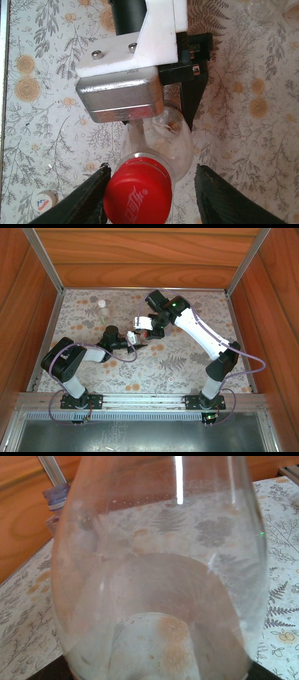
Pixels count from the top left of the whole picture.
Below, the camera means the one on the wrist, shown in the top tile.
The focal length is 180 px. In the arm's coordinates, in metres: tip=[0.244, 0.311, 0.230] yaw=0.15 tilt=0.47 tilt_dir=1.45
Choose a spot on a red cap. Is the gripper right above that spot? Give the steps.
Red cap: at (138, 191)
Where the gripper would land: (153, 174)
Offset right in the picture ≈ -0.010 m
Offset up in the picture ≈ 0.001 m
Picture right, in the arm's axes = (cos(yaw), sin(yaw)) = (cos(0.15), sin(0.15)) = (0.989, 0.149)
Picture up, in the arm's axes = (-sin(yaw), cos(yaw)) = (-0.149, 0.989)
Move = offset right × picture right + offset up × picture up = -0.010 × (0.989, 0.149) + 0.001 × (-0.149, 0.989) = (-0.010, -0.001) m
New position = tip + move = (0.244, 0.311) + (-0.010, -0.001) = (0.234, 0.310) m
Distance to move = √((-0.010)² + (-0.001)²) = 0.010 m
Lined up (within 0.02 m)? 0.010 < 0.02, so yes
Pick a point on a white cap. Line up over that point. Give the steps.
White cap: at (44, 201)
Where the gripper would land: (153, 174)
Offset right in the picture ≈ -0.150 m
Offset up in the picture ≈ -0.112 m
Picture right, in the arm's axes = (cos(yaw), sin(yaw)) = (cos(0.15), sin(0.15)) = (0.989, 0.149)
Picture up, in the arm's axes = (-sin(yaw), cos(yaw)) = (-0.149, 0.989)
Move = offset right × picture right + offset up × picture up = -0.150 × (0.989, 0.149) + (-0.112) × (-0.149, 0.989) = (-0.132, -0.133) m
New position = tip + move = (0.244, 0.311) + (-0.132, -0.133) = (0.112, 0.178) m
Distance to move = √((-0.132)² + (-0.133)²) = 0.187 m
Lined up before moving (within 0.02 m)? 0.187 ≥ 0.02, so no
